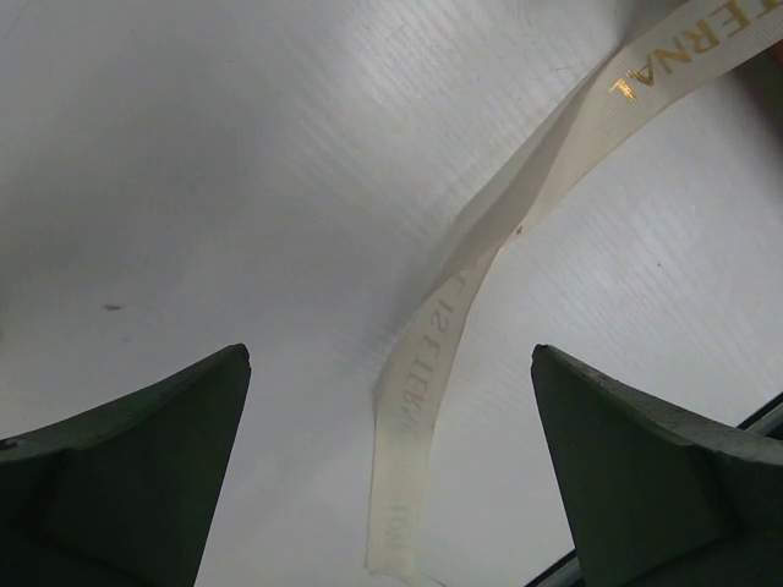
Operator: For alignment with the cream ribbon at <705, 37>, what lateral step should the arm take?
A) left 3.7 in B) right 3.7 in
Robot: B)
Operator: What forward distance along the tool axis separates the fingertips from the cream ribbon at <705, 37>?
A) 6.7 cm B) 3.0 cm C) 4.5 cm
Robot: A)
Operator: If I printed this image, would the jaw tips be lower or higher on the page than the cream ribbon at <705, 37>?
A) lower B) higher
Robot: A)
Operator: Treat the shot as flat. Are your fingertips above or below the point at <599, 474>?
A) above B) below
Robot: A)
